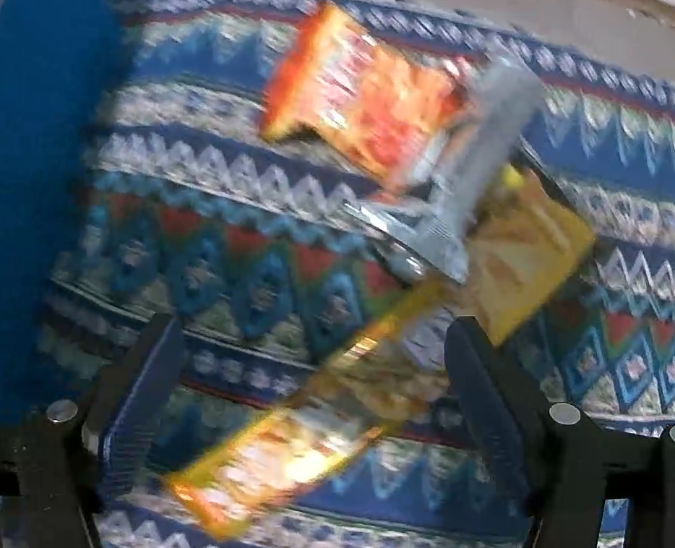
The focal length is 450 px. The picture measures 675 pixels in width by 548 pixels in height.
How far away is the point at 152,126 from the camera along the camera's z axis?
8.76 inches

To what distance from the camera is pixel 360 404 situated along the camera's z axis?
177mm

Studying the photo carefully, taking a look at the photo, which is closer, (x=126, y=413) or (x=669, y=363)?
(x=126, y=413)

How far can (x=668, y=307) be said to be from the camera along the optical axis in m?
0.216

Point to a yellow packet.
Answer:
(527, 257)

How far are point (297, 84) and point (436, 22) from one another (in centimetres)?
9.6

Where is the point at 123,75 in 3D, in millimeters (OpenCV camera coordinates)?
(-138, -125, 244)

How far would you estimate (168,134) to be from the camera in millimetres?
218

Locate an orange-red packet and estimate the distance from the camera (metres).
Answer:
(368, 105), 0.191 metres

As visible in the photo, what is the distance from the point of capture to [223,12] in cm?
22.8

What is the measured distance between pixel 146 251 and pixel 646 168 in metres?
0.288

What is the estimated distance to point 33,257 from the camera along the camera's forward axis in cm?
21.1

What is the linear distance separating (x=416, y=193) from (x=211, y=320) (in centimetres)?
12.0

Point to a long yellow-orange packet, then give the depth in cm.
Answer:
[289,437], 18.0 cm

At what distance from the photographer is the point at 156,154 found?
21.7cm

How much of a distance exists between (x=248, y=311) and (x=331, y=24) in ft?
0.489

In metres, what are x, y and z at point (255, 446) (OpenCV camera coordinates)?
(-0.034, 0.076, 0.182)

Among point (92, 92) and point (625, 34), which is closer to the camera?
point (92, 92)

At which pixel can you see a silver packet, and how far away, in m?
(462,184), 0.157 m

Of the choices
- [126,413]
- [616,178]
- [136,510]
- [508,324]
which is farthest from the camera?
[616,178]

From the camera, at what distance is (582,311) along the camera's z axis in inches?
8.77
